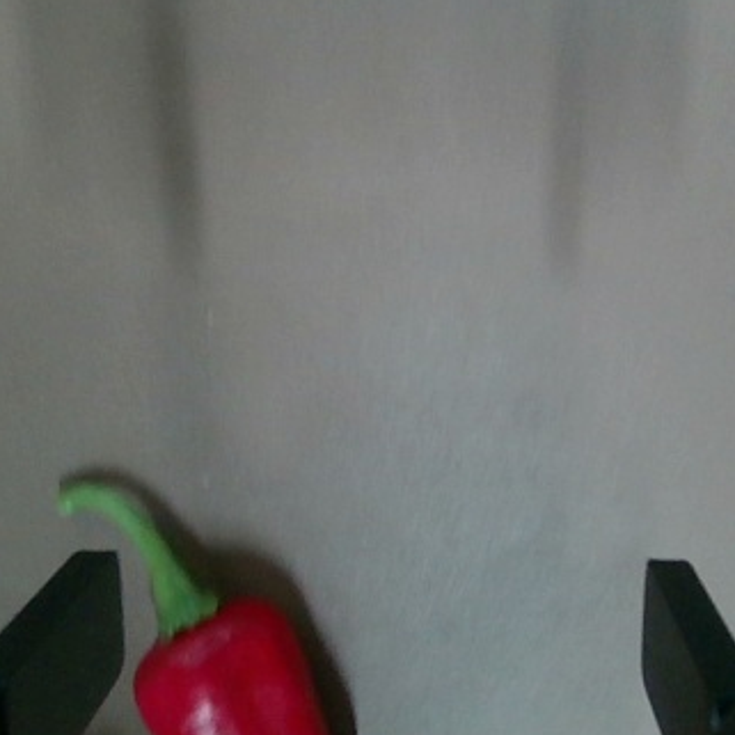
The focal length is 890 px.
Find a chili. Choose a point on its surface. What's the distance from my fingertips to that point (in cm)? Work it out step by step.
Where the fingertips would meet: pixel (384, 610), depth ≈ 16.4 cm
Chili: pixel (239, 726), depth ≈ 22.7 cm
Forward = object depth - fingertip depth = 22.7 - 16.4 = 6.3 cm
Right of the fingertips ≈ -4.1 cm
Down from the fingertips ≈ 5.4 cm
Distance = sqrt(forward^2 + right^2 + down^2) = sqrt(6.3^2 + (-4.1)^2 + 5.4^2) = 9.3 cm
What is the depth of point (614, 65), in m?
0.213
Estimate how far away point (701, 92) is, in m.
0.215
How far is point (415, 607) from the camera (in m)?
0.251
